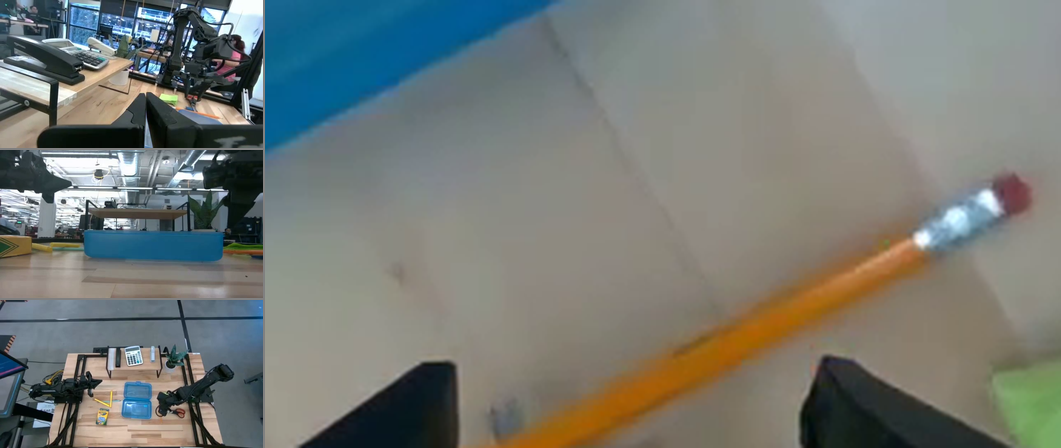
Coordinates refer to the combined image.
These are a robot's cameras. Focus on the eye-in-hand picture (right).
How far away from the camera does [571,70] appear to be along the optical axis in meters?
0.17

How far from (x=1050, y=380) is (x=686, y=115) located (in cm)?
7.5

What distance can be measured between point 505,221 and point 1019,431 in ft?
0.31

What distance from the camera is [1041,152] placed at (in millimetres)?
165

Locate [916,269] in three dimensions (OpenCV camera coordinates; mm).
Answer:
(43, 8, 167)

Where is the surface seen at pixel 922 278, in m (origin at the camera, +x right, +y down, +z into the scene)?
(0.044, 0.010, 0.167)

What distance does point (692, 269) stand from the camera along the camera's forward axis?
0.17 meters

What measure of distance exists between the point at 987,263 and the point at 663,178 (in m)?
0.06

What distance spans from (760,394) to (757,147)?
4.5cm

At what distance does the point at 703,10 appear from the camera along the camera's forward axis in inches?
6.67

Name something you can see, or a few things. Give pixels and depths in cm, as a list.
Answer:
- orange pencil (734,346): 16.4 cm

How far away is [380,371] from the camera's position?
17.7cm

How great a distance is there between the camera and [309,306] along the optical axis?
178mm

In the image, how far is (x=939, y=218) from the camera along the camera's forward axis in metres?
0.16

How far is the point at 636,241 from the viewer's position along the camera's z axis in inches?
6.75
